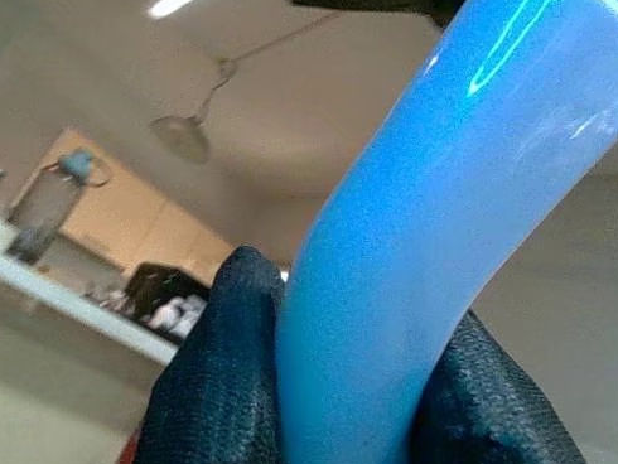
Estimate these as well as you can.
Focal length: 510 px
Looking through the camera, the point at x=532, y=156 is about 62 millimeters away.
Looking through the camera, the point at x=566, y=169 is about 66 millimeters away.
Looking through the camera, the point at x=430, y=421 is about 63 millimeters away.
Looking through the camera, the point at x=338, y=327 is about 62 millimeters away.
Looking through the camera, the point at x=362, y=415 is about 63 millimeters away.
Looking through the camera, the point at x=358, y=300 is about 61 millimeters away.
